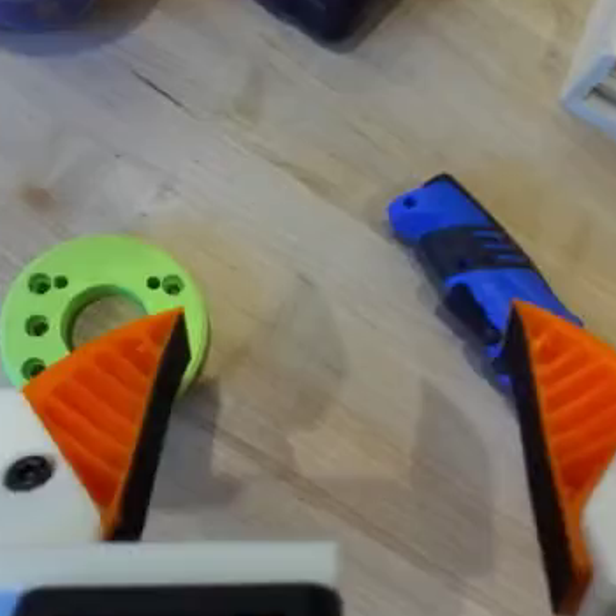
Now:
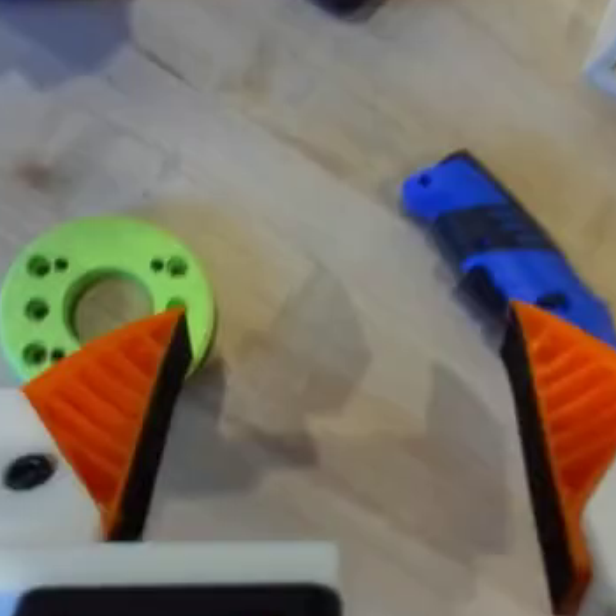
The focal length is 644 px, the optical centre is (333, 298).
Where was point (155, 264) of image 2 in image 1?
[151, 282]
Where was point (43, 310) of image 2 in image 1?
[42, 326]
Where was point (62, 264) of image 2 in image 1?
[62, 282]
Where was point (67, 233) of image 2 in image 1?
[67, 252]
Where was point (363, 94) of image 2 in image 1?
[351, 121]
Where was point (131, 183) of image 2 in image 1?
[128, 205]
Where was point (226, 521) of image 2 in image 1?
[218, 532]
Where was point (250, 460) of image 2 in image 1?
[242, 472]
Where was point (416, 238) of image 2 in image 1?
[402, 258]
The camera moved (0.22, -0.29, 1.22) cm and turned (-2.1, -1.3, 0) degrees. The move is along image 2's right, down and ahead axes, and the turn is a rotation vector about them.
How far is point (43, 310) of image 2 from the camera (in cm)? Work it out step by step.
Same point in image 1: (42, 326)
Lens distortion: small
With the camera's turn undone = (42, 326) rotated by (2.1, 1.3, 0) degrees = (60, 302)
Shift in x = 60 - 43 = 17 px
Pixels from centre = 60 - 333 = -273 px
Depth = (focal length * move right - pixels from centre * move ahead) / shift = (644 * 0.22 - (-273) * 1.22) / 17 = (141.68 - (-333.06)) / 17 = 474.74 / 17 = 27.9 cm
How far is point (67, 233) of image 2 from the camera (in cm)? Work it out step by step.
Same point in image 1: (67, 252)
Lens distortion: small
With the camera's turn undone = (67, 252) rotated by (2.1, 1.3, 0) degrees = (83, 229)
Shift in x = 83 - 67 = 16 px
Pixels from centre = 83 - 333 = -250 px
Depth = (focal length * move right - pixels from centre * move ahead) / shift = (644 * 0.22 - (-250) * 1.22) / 16 = (141.68 - (-305)) / 16 = 446.68 / 16 = 27.9 cm
